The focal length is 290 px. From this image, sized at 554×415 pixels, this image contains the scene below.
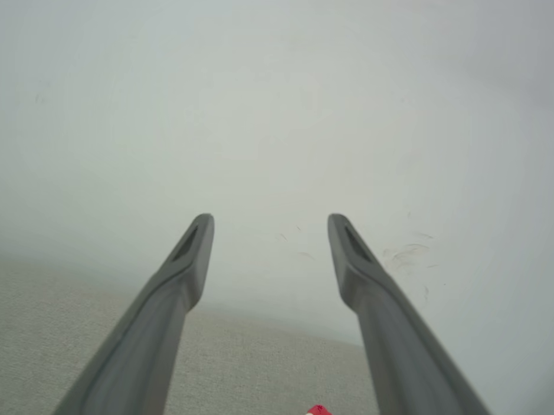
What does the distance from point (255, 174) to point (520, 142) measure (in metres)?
0.471

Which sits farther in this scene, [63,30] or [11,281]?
[63,30]

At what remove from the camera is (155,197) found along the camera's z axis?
0.542 m

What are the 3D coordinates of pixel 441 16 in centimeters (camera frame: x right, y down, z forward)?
(26.2, -30.7, 45.4)

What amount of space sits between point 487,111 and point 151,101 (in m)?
0.583

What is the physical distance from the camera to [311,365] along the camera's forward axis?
39.1cm

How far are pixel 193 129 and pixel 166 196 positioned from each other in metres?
0.136

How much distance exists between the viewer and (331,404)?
0.338m

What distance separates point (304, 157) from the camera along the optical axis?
0.518 m

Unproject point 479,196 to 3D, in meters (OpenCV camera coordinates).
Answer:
(0.369, -0.021, 0.528)

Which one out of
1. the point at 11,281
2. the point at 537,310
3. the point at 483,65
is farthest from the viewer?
the point at 537,310

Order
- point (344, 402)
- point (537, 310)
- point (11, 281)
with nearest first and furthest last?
point (344, 402) → point (11, 281) → point (537, 310)

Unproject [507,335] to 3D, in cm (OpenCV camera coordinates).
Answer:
(48.6, 27.0, 60.5)

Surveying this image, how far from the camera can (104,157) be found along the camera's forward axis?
20.67 inches

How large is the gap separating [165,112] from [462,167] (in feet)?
1.768

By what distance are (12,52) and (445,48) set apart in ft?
2.484

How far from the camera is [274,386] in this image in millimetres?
339

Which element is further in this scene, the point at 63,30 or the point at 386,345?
the point at 63,30

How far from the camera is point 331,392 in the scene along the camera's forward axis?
1.163 ft

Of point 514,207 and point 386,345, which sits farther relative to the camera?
point 514,207

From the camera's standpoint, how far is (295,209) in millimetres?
543

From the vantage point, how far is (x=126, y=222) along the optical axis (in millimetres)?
556

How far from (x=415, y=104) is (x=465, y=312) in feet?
1.413
